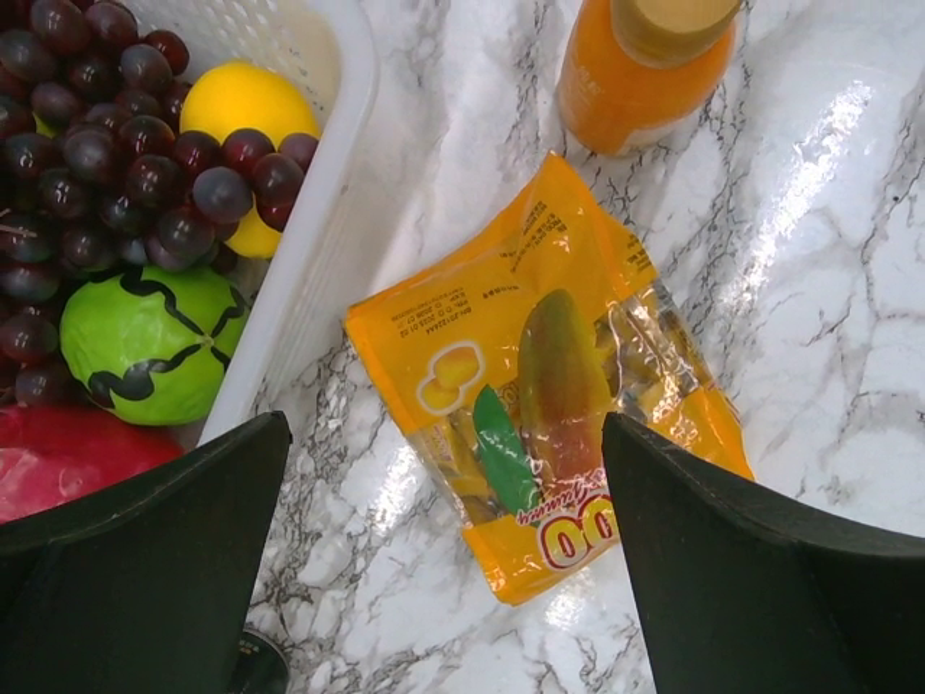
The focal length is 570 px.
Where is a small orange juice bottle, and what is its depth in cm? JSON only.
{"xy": [646, 61], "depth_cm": 19.4}
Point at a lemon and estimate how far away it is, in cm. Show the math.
Location: (239, 94)
Edge pixels: (187, 97), (309, 109)
Size in the image = sqrt((309 - 187)^2 + (109 - 97)^2) = 123 px
Actual size: about 5.1 cm
Depth = focal length * actual size / size in the image = 570 * 5.1 / 123 = 23.6 cm
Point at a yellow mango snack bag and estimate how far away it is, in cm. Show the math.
Location: (499, 354)
Edge pixels: (417, 449), (673, 303)
Size in the image = sqrt((673 - 417)^2 + (449 - 303)^2) = 295 px
Actual size: about 13.1 cm
Depth = focal length * actual size / size in the image = 570 * 13.1 / 295 = 25.3 cm
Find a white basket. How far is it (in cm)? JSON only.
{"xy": [315, 42], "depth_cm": 21.6}
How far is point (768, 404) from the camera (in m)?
0.299
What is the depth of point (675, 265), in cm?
29.5
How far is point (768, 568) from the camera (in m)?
0.068
